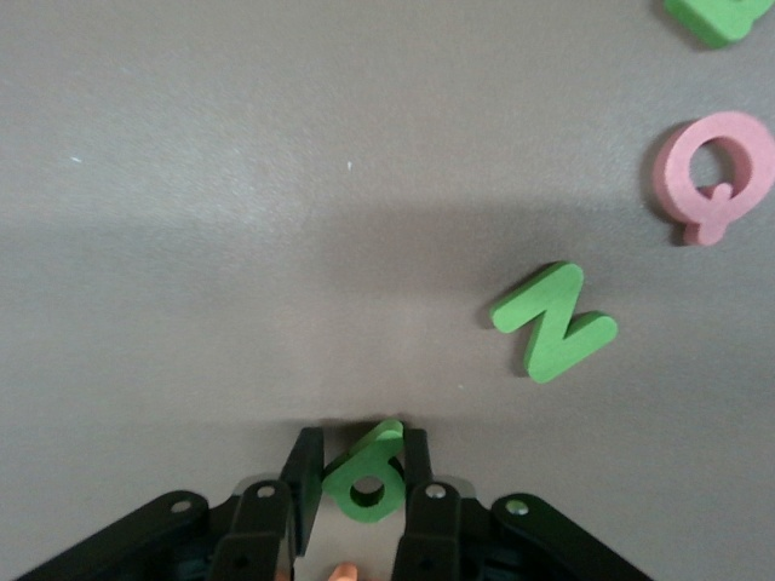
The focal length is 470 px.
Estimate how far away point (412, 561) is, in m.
0.086
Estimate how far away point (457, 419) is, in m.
0.163
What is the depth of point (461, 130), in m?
0.146
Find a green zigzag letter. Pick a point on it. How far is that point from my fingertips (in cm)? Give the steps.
Where the fingertips would meet: at (361, 472), depth ≈ 16.4 cm
Green zigzag letter: at (561, 341), depth ≈ 14.9 cm
Forward = object depth − fingertip depth = 14.9 − 16.4 = -1.5 cm
Right of the fingertips ≈ 6.4 cm
Down from the fingertips ≈ -4.7 cm
Distance = √(forward² + right² + down²) = √((-1.5)² + 6.4² + (-4.7)²) = 8.1 cm
